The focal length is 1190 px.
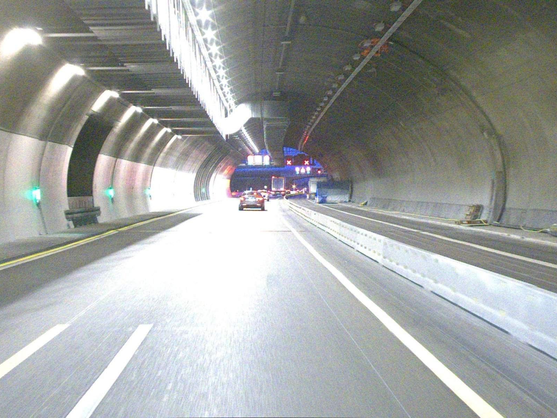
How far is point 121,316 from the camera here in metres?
14.2

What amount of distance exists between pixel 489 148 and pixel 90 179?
17285 mm

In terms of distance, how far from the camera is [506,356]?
10868 millimetres

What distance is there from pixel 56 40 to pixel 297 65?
36115mm

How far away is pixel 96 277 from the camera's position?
20.1 meters

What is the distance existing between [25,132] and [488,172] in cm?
2614

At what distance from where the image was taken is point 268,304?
15774mm

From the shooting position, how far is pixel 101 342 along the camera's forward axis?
11772 mm

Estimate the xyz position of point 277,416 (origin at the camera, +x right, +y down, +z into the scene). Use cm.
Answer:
(0, 138, 799)

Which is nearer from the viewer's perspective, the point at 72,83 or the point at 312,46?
the point at 72,83

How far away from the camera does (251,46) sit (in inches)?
2120

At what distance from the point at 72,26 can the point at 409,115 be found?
42.3 meters

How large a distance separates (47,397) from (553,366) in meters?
4.41

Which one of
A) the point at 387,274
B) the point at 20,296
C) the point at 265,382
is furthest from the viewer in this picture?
the point at 387,274

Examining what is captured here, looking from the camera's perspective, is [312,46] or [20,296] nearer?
[20,296]

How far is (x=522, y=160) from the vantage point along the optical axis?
150ft

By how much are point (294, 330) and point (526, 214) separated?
1312 inches

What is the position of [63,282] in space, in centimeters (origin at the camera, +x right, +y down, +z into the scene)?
(-349, 118, 1926)

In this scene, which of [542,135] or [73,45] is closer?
[73,45]

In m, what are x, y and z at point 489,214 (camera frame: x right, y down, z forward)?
(9.09, 0.24, 51.51)

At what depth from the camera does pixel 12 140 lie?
31.5m

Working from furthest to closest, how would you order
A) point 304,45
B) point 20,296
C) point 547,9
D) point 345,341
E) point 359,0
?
point 304,45 > point 359,0 > point 547,9 > point 20,296 > point 345,341

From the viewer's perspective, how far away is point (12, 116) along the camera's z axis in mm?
30400
